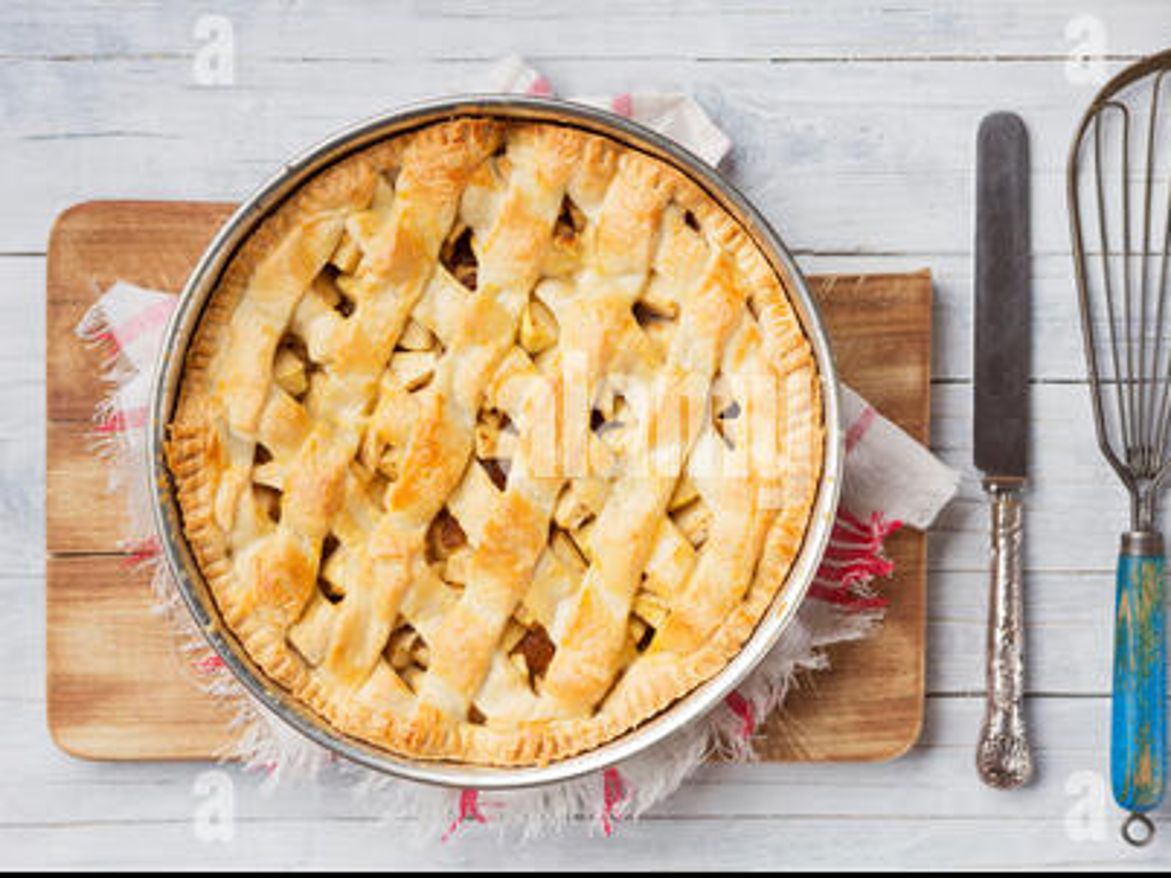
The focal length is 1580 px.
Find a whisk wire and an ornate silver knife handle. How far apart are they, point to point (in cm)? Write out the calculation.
Whisk wire: at (1149, 251), depth ≈ 61.1 cm
Ornate silver knife handle: at (1003, 646), depth ≈ 59.8 cm
Offset in the image plane ≈ 16.2 cm
Depth offset = 61.1 - 59.8 = 1.3 cm
Straight-line distance = √(offset in the image plane² + depth offset²) = √(16.2² + 1.3²) = 16.3 cm
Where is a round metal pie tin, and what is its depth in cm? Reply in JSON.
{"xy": [178, 359], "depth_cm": 53.8}
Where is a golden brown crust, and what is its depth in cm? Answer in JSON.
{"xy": [422, 434], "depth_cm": 53.9}
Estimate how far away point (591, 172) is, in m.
0.546
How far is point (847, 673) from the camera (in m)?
0.598
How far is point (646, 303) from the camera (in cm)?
55.3
